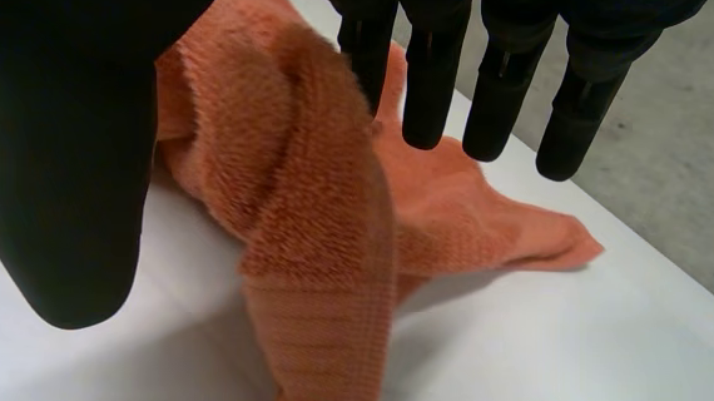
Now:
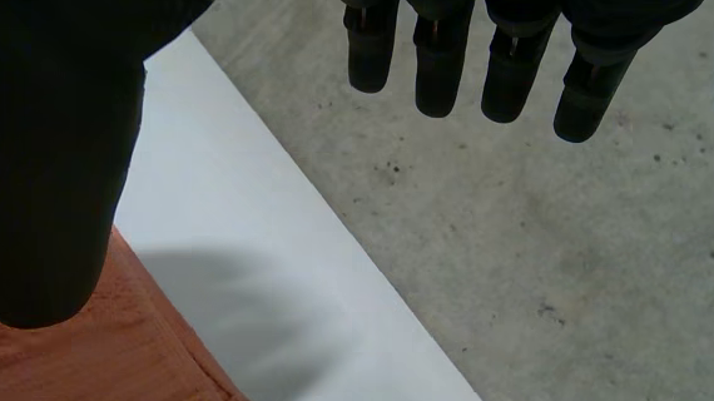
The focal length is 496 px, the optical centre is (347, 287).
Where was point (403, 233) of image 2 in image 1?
[636, 181]
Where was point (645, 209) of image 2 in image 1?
out of view
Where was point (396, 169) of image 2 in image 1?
[621, 126]
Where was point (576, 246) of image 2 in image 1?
out of view
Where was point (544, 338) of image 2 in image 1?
out of view
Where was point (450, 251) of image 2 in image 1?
[688, 188]
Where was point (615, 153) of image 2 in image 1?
out of view
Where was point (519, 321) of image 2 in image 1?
out of view
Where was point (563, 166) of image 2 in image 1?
out of view
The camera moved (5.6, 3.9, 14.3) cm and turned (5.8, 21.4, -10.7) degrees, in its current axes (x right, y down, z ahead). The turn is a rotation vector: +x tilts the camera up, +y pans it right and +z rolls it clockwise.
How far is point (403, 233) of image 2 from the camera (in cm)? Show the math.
Same point in image 1: (636, 181)
Lens distortion: small
With the camera's turn undone = (636, 181) rotated by (-5.8, -21.4, 10.7) degrees = (431, 275)
Parallax in y = 275 − 233 = 42 px
Pixels from centre = 275 − 287 = -12 px
Depth = (focal length × move down − pixels from centre × move ahead) ÷ parallax = (496 × 3.9 − (-12) × 14.3) ÷ 42 = (1934.4 − (-171.6)) ÷ 42 = 2106 ÷ 42 = 50.1 cm
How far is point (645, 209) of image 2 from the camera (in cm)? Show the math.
Same point in image 1: out of view, so can't triangulate
Depth ≈ 43.0 cm
